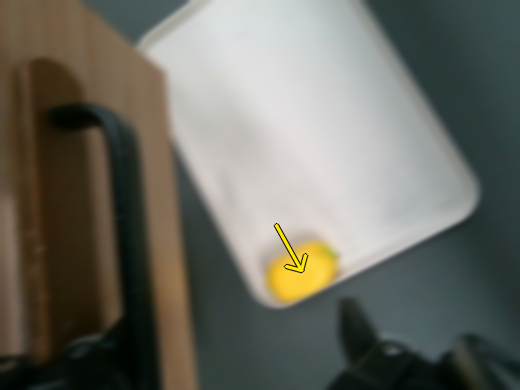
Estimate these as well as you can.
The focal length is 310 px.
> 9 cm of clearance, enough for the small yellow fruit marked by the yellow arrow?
yes
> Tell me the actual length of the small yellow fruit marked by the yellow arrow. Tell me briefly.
8.1 cm or so.
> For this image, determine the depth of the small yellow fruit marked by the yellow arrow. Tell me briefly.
It's 32.2 cm away.
